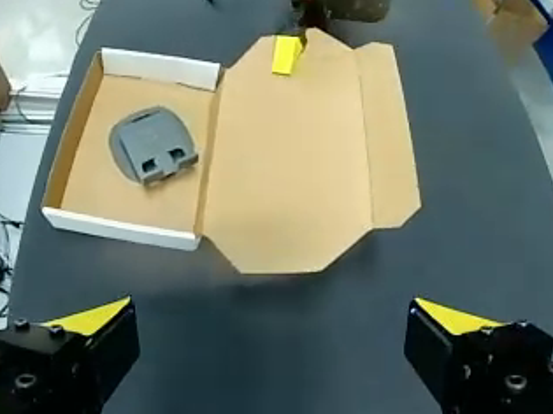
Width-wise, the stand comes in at 7.8 cm.
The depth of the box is 31.4 cm.
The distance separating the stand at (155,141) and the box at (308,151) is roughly 15.4 cm.
